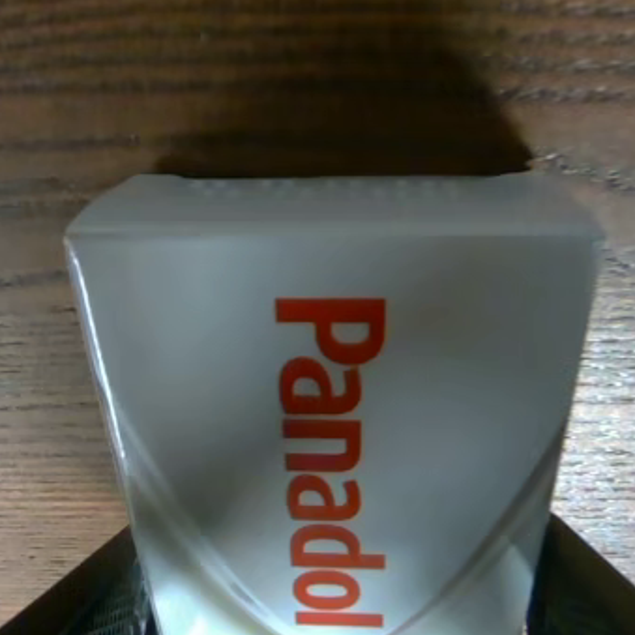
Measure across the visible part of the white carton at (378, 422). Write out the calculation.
Actual size ≈ 4.9 cm
Edges: (109, 422), (564, 422)
Size in pixels = 564 − 109 = 455 px
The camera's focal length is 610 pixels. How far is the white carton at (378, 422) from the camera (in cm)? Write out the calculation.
Depth = focal length × actual size / size in pixels = 610 × 4.9 / 455 = 6.6 cm
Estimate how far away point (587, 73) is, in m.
0.071
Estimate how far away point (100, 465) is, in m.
0.103
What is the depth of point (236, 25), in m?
0.071
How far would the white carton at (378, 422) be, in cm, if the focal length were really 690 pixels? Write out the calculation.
Depth = focal length × actual size / size in pixels = 690 × 4.9 / 455 = 7.4 cm
